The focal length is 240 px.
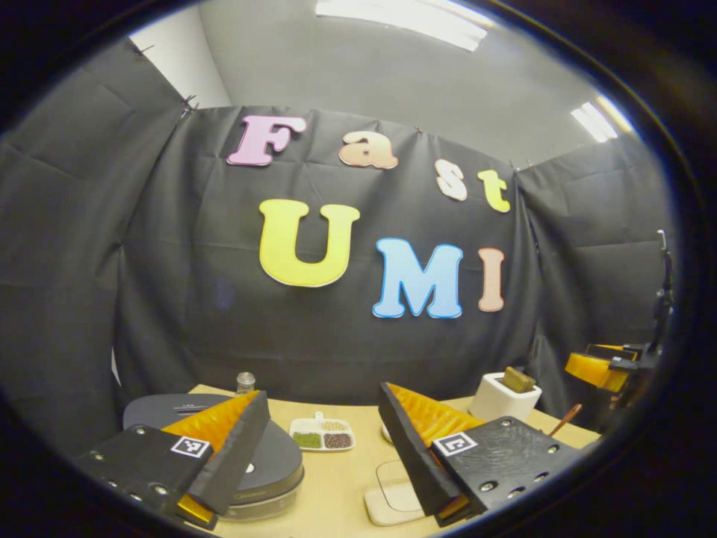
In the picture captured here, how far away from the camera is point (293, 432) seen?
0.508 metres

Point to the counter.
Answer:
(337, 478)

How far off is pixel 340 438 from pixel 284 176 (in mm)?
1051

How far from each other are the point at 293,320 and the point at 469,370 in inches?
32.78

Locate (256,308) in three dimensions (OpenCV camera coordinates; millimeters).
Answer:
(-344, 153, 747)

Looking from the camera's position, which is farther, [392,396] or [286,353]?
[286,353]

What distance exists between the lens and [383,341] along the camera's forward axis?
2.795 ft

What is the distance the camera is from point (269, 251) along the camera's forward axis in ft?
2.564

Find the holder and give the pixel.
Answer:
(504, 397)

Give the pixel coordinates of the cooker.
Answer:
(262,463)

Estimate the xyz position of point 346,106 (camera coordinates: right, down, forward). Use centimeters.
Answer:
(-4.2, -181.9, 184.2)

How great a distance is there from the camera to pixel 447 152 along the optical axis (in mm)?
1055

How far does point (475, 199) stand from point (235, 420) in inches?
48.93

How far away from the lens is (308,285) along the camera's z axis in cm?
80.3

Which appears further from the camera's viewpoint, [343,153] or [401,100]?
[401,100]

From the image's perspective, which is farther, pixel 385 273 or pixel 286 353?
pixel 385 273

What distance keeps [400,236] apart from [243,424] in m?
0.876

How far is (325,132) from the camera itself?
0.951m

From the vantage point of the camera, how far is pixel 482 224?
1.015m

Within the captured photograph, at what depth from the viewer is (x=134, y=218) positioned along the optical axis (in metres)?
0.599
